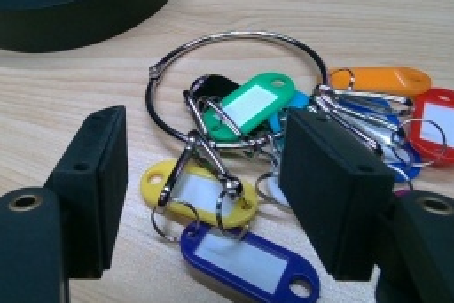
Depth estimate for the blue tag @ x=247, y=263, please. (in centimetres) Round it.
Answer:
13
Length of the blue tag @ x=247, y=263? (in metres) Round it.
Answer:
0.05
